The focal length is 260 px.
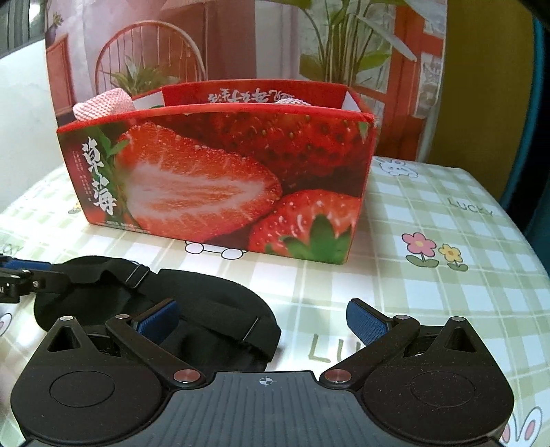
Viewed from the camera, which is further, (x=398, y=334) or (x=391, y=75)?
(x=391, y=75)

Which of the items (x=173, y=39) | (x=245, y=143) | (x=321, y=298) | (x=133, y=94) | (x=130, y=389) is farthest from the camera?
(x=133, y=94)

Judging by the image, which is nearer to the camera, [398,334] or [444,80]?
[398,334]

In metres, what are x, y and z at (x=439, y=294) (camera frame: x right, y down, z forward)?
(0.157, 0.049, 0.190)

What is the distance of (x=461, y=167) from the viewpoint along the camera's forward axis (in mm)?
479

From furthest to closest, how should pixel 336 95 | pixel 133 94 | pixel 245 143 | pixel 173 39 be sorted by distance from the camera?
pixel 133 94
pixel 173 39
pixel 336 95
pixel 245 143

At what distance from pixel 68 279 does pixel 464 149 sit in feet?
2.484

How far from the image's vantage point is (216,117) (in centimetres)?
16.0

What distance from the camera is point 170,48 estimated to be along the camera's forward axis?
449 millimetres

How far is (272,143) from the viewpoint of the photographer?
16.4 cm

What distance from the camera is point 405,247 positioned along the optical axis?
0.787ft

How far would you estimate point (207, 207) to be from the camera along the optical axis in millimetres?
213

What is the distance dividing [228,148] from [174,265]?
11.8cm

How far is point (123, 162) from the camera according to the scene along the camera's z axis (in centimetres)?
20.1

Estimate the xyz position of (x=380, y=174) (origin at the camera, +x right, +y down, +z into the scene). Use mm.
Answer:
(184, -106, 373)

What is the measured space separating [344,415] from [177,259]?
214 mm

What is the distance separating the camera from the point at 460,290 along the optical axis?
0.190 m

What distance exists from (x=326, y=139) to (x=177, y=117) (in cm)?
10.7

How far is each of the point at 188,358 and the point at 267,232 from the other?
0.119m

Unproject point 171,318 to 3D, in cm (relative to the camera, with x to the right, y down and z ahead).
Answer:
(-4.5, 3.8, 11.4)

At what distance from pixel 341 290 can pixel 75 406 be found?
0.196 meters

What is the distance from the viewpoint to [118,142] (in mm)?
189
